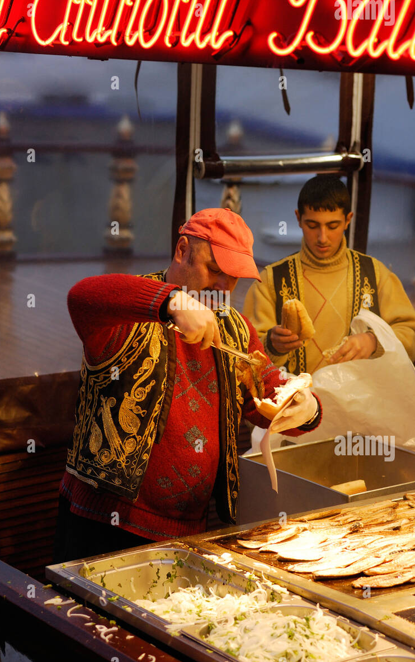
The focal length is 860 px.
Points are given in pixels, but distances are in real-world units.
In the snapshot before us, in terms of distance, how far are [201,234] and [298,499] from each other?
3.65 ft

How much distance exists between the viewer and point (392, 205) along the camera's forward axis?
16.1 ft

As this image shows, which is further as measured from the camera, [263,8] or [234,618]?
[263,8]

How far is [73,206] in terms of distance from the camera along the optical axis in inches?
160

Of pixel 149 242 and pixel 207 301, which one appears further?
pixel 149 242

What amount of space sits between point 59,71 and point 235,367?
2.02 meters

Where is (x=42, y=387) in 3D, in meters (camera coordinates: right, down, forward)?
(-0.77, 0.27, 4.01)

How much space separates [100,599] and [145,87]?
2.87 m

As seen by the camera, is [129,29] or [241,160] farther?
[241,160]

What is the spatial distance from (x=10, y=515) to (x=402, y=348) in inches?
79.5

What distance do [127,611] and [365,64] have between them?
2.74 meters

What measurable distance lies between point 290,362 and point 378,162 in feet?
4.46

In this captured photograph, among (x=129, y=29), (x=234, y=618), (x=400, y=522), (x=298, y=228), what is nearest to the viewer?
(x=234, y=618)

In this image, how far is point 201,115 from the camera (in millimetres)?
4292

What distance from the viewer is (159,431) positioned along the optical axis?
2424 millimetres

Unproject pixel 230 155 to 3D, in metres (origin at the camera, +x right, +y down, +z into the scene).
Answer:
(0.12, -0.89, 4.38)

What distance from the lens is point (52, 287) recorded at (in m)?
4.08

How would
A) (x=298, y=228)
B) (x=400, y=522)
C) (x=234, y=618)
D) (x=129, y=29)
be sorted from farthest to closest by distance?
(x=298, y=228)
(x=129, y=29)
(x=400, y=522)
(x=234, y=618)

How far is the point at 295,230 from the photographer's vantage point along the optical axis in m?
4.35

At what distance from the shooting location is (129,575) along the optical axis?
2.12 m

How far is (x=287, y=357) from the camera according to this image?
4266 mm

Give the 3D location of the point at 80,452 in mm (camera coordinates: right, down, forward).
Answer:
(-362, 349, 2465)

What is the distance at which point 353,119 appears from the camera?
4749 millimetres
